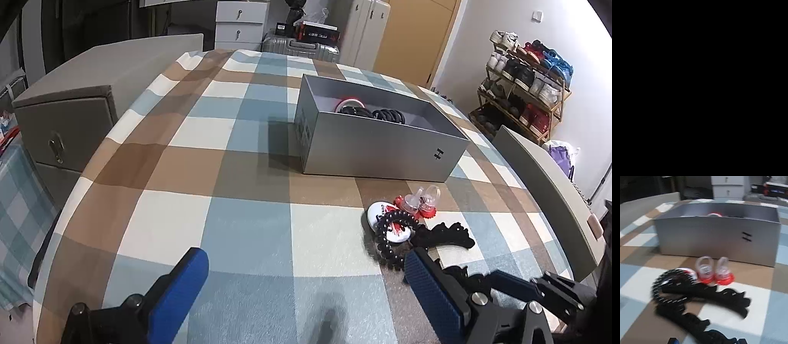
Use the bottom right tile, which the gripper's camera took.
[request] distance from pixel (756, 298) to pixel (733, 187) (inches)? Just the number.
[reply] 64.2
[request] Which has the larger depth value, pixel (733, 187) or pixel (707, 198)?
[reply] pixel (707, 198)
[request] Depth comparison between pixel (659, 320) and pixel (665, 276): which is farther?
[reply] pixel (665, 276)
[request] Of pixel (756, 298) and pixel (631, 341), which is a longer way from the camera?
[reply] pixel (756, 298)
